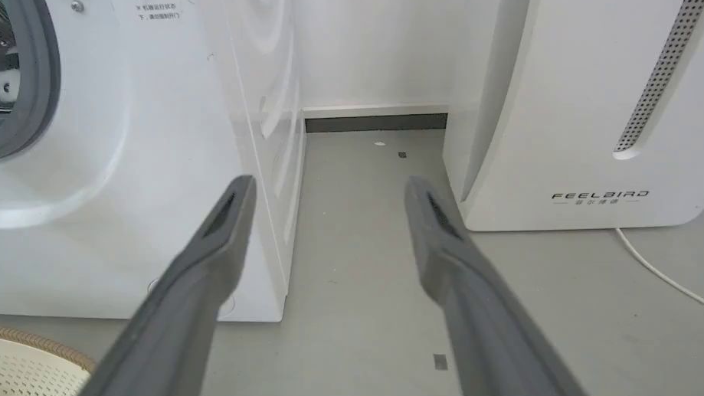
Operator: Let me know the depth of the white FEELBIRD appliance at <599, 61>. Use millimeters.
Robot: 442
Operator: Which is the far one, pixel <382, 185> or pixel <230, 2>?
Robot: pixel <382, 185>
Operator: So is pixel <57, 356> further from the camera than 940mm, would you say?
Robot: No.
Operator: what's the real distance the washing machine at <139, 123> to the white FEELBIRD appliance at <599, 61>
Use millimeters.
Robot: 497
Operator: How big is the depth gap between pixel <4, 391> and pixel <22, 226>? Use millimeters.
Robot: 70
